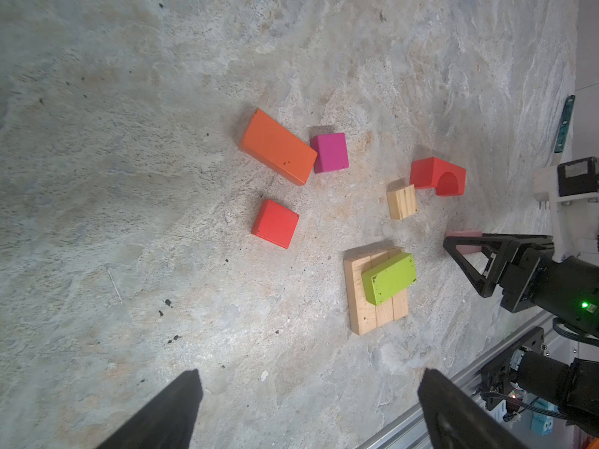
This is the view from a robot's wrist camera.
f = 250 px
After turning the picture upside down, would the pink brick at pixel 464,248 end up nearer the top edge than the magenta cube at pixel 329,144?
yes
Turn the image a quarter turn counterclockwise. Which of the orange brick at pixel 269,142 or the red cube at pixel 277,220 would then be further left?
the orange brick
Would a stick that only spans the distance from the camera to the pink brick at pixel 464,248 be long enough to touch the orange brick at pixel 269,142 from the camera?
yes
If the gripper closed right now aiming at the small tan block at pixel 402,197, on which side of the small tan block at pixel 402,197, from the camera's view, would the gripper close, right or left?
left
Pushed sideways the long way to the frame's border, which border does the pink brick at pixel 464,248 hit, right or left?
left
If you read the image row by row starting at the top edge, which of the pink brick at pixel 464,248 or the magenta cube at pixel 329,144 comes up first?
the magenta cube
